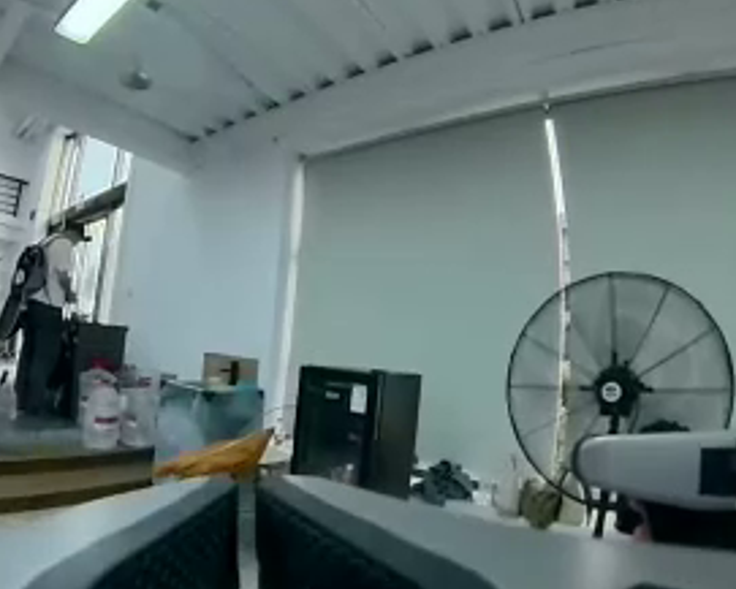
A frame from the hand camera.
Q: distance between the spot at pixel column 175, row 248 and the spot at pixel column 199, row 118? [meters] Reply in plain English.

Close to 1.28 metres.

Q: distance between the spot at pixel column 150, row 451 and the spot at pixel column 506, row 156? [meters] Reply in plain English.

Close to 3.35 metres.

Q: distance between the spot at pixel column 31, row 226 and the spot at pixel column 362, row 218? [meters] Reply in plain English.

Close to 6.17 metres.

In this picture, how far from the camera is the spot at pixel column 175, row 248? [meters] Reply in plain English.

That's 3.61 metres.

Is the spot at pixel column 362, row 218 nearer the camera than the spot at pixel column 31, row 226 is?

Yep.

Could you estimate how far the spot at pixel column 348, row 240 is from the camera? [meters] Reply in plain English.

That's 2.94 metres.

